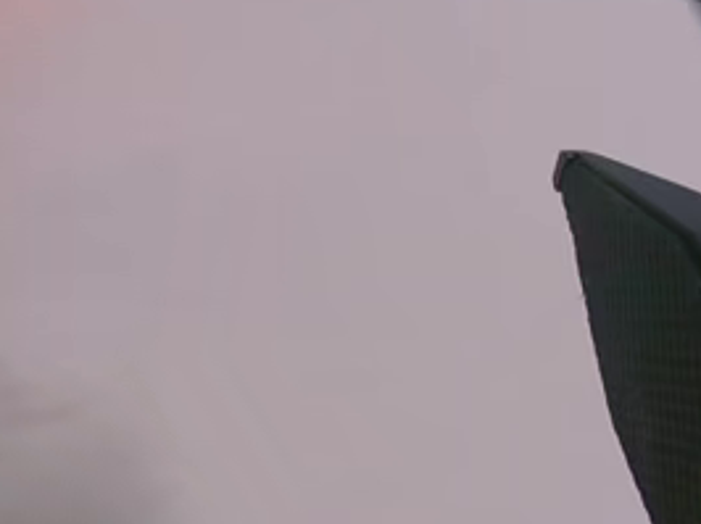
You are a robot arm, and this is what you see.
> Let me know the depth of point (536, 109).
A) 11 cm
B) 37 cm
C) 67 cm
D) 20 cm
B) 37 cm
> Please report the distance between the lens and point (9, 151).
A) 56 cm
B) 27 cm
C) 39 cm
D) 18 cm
B) 27 cm
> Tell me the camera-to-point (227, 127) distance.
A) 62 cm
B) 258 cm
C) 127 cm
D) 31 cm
D) 31 cm
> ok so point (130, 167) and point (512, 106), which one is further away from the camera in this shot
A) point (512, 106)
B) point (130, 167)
A) point (512, 106)
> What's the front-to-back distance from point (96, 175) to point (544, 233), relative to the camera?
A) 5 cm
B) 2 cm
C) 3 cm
A) 5 cm
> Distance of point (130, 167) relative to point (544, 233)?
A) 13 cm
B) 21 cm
A) 13 cm
